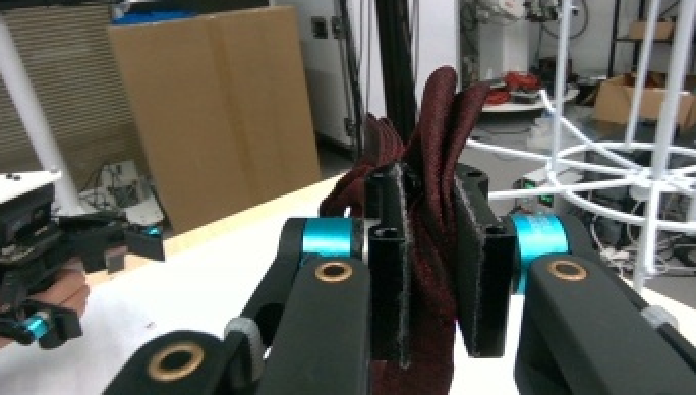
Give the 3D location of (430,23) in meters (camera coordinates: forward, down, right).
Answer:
(2.479, -0.999, 0.473)

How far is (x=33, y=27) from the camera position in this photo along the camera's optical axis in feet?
6.659

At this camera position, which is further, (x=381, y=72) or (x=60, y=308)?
(x=381, y=72)

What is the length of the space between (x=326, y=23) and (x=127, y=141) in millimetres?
1201

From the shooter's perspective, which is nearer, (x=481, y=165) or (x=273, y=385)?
(x=273, y=385)

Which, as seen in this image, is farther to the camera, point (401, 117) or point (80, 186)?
point (80, 186)

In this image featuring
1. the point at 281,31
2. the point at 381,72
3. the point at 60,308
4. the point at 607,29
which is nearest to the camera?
the point at 60,308

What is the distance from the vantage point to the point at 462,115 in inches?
4.27

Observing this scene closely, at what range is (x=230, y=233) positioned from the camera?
64.9 cm

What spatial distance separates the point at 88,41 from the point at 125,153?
0.557m

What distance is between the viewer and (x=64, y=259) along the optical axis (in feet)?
1.294

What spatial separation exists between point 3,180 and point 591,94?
10.704ft

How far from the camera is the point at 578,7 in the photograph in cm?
283.6

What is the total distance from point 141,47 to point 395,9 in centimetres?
103.0

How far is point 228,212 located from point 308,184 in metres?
0.412

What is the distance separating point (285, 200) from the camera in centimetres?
74.8

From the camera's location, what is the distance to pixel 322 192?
75.1 centimetres

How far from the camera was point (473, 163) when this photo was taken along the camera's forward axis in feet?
8.101

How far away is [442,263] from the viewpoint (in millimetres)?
97

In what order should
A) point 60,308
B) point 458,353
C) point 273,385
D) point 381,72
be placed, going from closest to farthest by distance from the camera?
point 273,385
point 60,308
point 458,353
point 381,72

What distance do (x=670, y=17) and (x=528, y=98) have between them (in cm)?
97.4

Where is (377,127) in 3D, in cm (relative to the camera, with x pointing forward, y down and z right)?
(15.5, -2.5, 1.1)

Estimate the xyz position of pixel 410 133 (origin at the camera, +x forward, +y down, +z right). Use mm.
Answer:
(1515, -222, 216)
